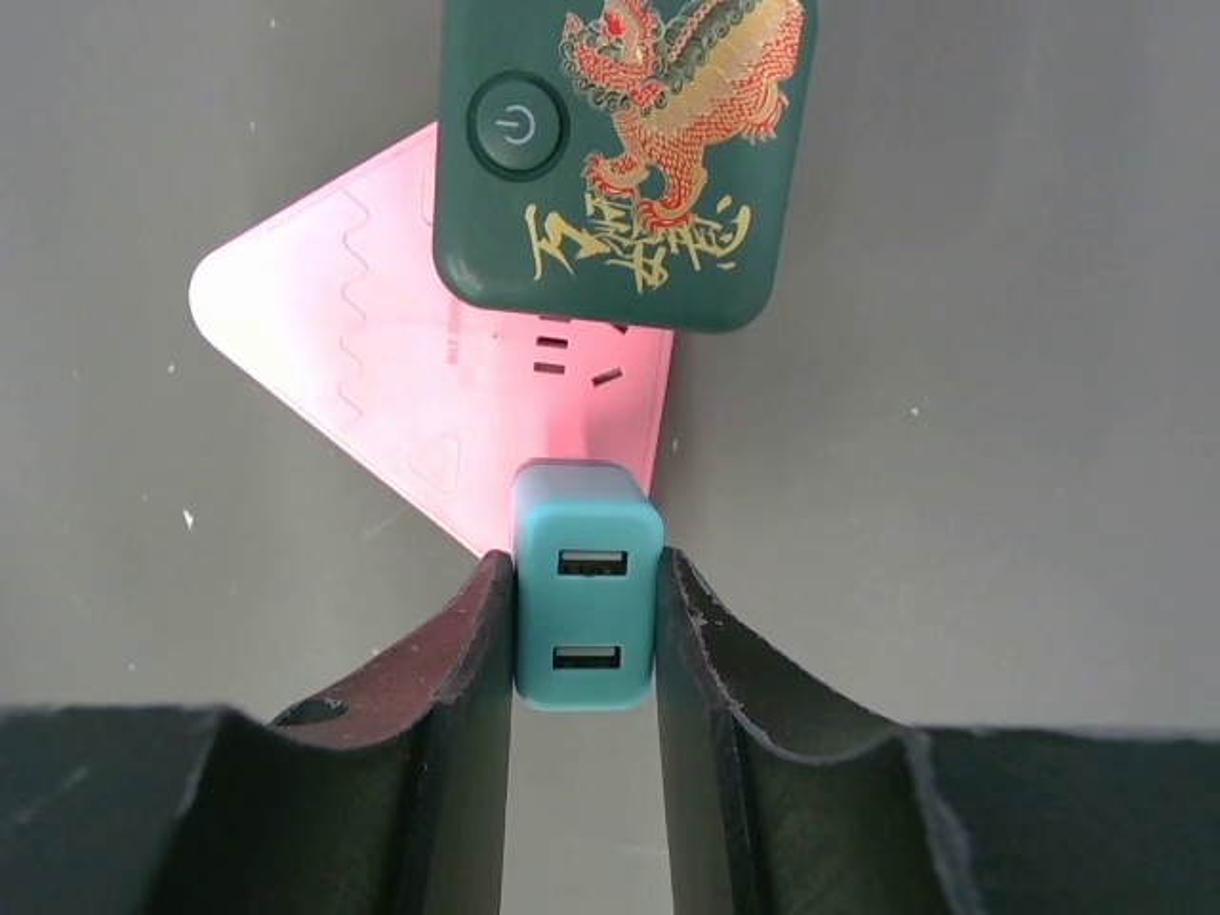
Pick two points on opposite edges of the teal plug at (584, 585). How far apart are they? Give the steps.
Physical span ~ 2.4 cm
Edges: (519, 585), (656, 585)
Apparent span = 656 - 519 = 137 px
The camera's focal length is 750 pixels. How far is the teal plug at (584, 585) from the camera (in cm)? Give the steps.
Distance = focal length * physical span / apparent span = 750 * 2.4 / 137 = 13.1 cm
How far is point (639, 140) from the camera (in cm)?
11.4
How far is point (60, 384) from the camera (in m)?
0.25
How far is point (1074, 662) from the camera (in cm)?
21.5
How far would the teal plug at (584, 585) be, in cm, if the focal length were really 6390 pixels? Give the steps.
Distance = focal length * physical span / apparent span = 6390 * 2.4 / 137 = 111.9 cm
